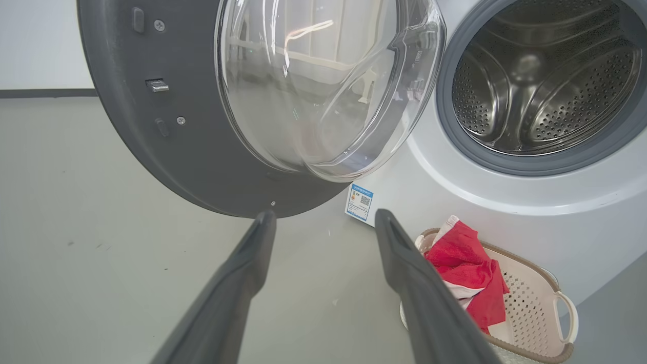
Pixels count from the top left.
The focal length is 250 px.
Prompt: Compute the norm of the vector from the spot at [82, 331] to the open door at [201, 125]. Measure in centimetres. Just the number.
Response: 57.1

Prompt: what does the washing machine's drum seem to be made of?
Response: shiny metal, probably stainless steel

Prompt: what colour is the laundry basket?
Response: the laundry basket is a pale beige colour.

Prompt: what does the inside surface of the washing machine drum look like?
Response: it's shiny and dotted with lots of small holes.

